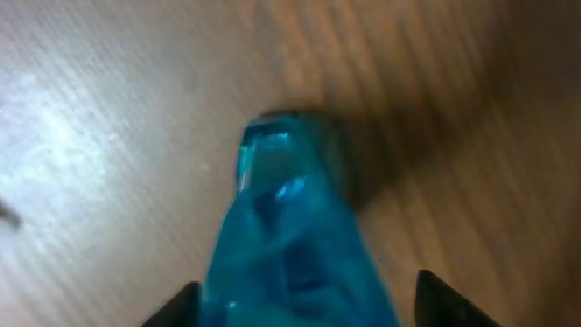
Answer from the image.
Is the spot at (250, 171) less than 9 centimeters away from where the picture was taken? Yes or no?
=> no
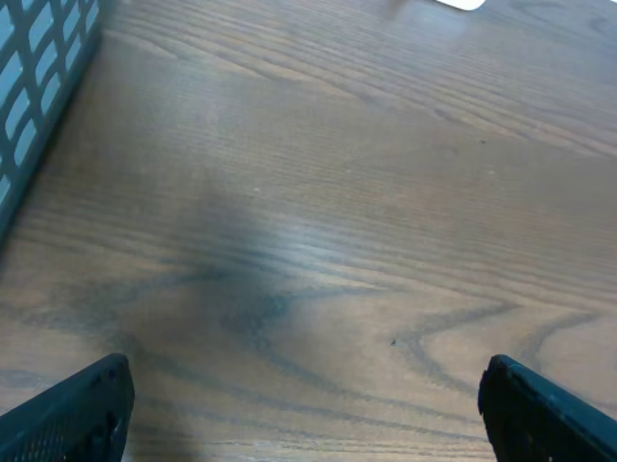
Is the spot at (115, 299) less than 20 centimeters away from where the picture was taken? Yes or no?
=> no
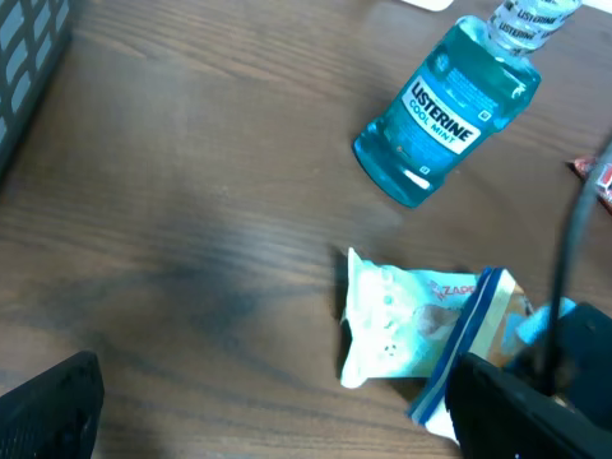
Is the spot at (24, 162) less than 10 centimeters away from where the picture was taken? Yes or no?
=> no
